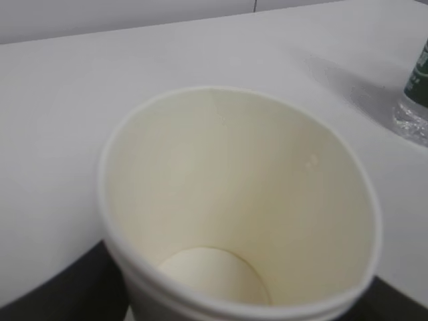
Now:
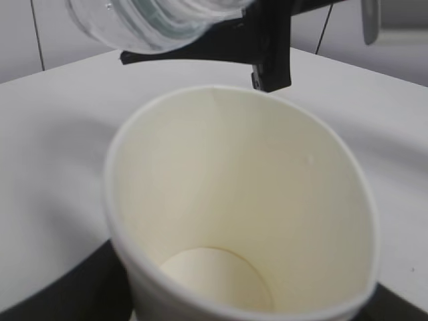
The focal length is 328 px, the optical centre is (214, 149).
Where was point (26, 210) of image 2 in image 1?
[271, 96]
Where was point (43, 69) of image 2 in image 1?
[253, 11]
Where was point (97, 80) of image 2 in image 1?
[300, 23]
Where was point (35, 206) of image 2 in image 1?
[277, 95]
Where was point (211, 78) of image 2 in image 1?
[407, 36]
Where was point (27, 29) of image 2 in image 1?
out of view
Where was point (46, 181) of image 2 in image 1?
[280, 82]
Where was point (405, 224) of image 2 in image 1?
out of view
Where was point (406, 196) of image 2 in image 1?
out of view
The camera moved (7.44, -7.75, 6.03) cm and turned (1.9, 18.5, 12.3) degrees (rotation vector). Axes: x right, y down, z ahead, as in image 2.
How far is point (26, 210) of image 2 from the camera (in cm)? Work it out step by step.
Same point in image 1: (271, 96)
Lens distortion: small
Without the rotation = (271, 96) rotated by (-1.9, -18.5, -12.3) degrees = (153, 108)
Disparity in x = 153 - 26 = 127 px
Pixels from centre = 153 - 214 = -61 px
Depth = (focal length · move right - pixels from centre · move ahead) / disparity = (328 · 7.44 - (-61) · 6.03) / 127 = (2440.32 - (-367.83)) / 127 = 2808.15 / 127 = 22.1 cm
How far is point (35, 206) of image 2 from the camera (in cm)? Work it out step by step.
Same point in image 1: (277, 95)
Lens distortion: small
Without the rotation = (277, 95) rotated by (-1.9, -18.5, -12.3) degrees = (159, 106)
Disparity in x = 159 - 35 = 124 px
Pixels from centre = 159 - 214 = -55 px
Depth = (focal length · move right - pixels from centre · move ahead) / disparity = (328 · 7.44 - (-55) · 6.03) / 124 = (2440.32 - (-331.65)) / 124 = 2771.97 / 124 = 22.4 cm
